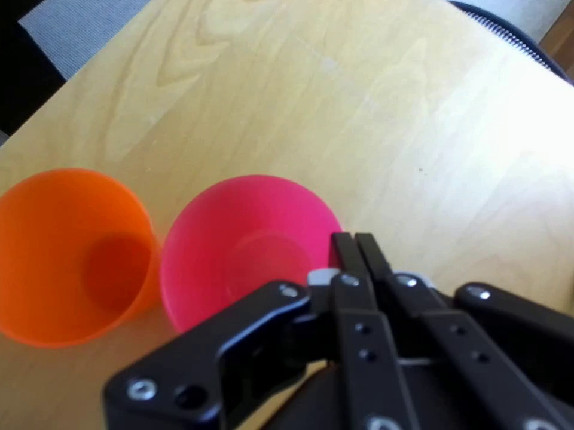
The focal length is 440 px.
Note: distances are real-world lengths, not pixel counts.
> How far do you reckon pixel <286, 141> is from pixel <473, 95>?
13.2 centimetres
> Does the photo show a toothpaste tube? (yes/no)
No
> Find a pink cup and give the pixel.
<244, 239>
